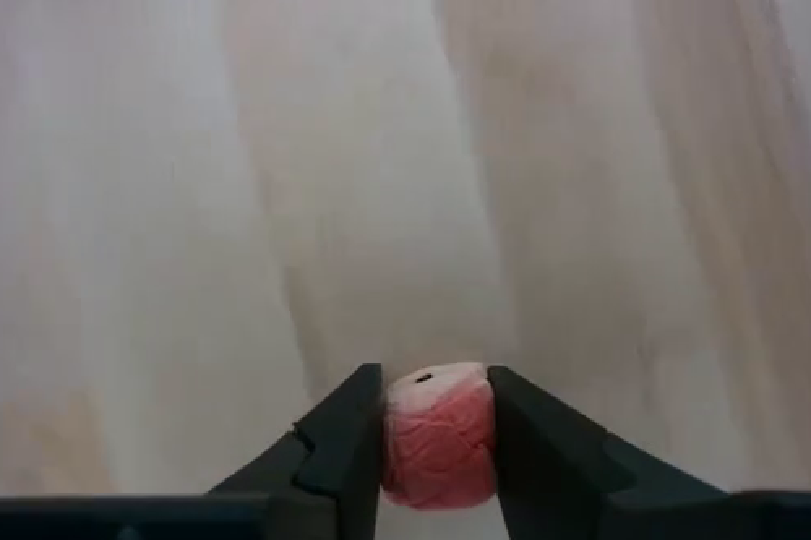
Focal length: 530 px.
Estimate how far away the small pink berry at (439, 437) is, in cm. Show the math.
True size ≈ 2.6 cm
Opposite edges: (439, 365), (439, 509)
Apparent size = 509 - 365 = 144 px
Distance from the camera = focal length × true size / apparent size = 530 × 2.6 / 144 = 9.6 cm
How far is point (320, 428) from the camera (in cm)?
7.6
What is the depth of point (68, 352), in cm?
14.1
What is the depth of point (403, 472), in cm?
9.3
